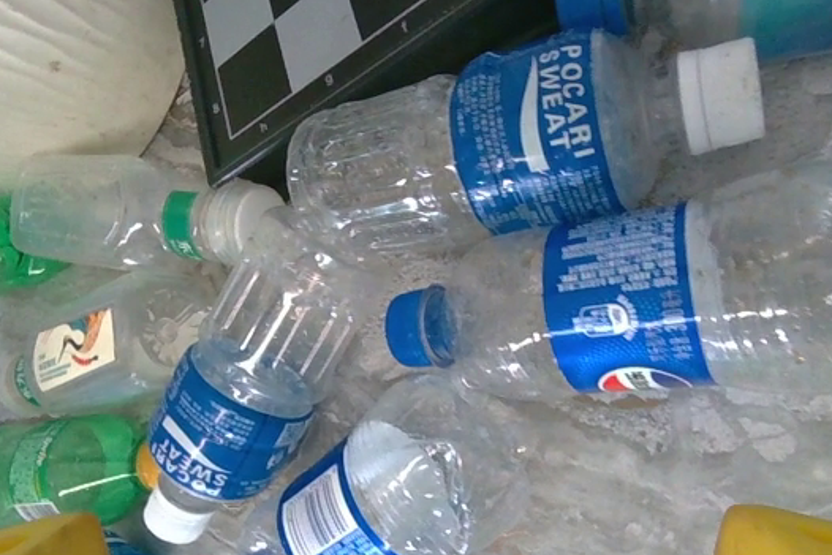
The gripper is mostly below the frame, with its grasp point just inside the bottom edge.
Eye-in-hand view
what depth is the blue label located at (617, 302) at
Measure in centimeters.

about 17.1cm

What left/right and up/down correction puts the pictured label located at (529, 152) dead ahead of the jaws, in centimeters?

right 3.6cm, up 3.5cm

Looking at this frame, how far are the fingertips from the blue-labelled bottle located at (554, 132), in centimeters?

about 13.2cm

